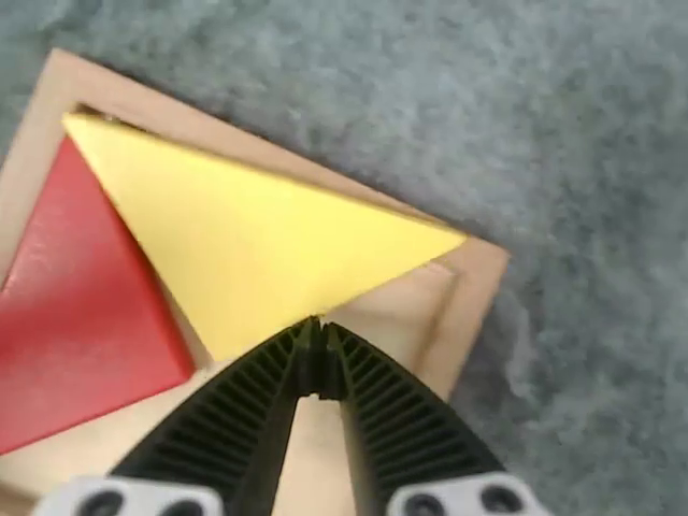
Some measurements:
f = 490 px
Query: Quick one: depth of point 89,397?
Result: around 125 mm
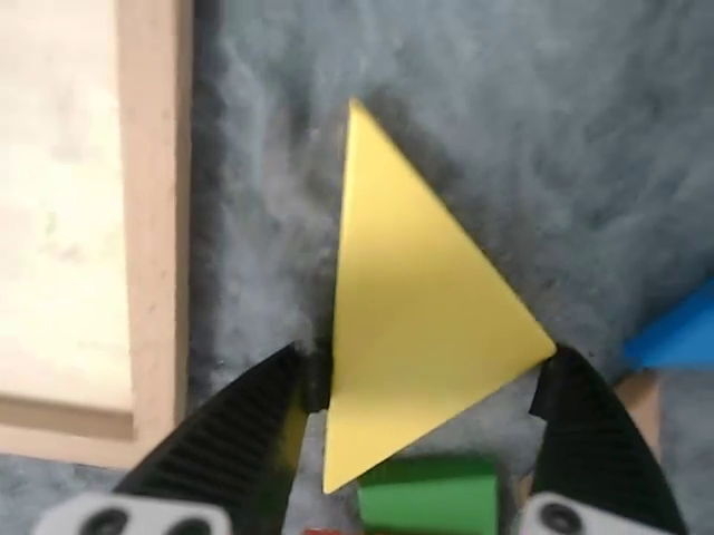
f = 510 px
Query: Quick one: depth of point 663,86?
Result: around 93 mm
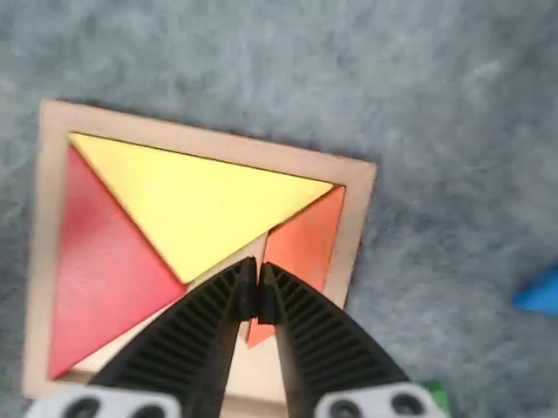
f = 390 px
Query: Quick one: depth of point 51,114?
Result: around 142 mm
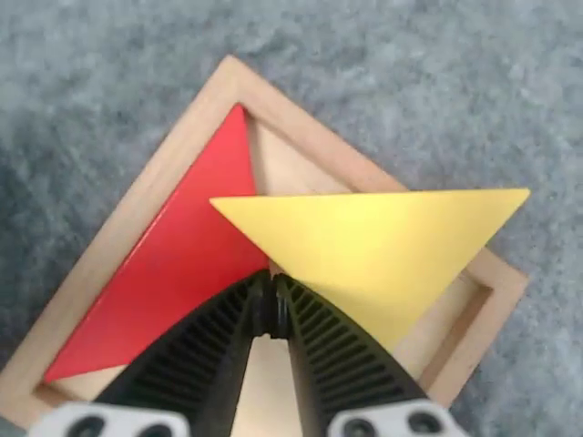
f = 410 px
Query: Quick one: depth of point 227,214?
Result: around 124 mm
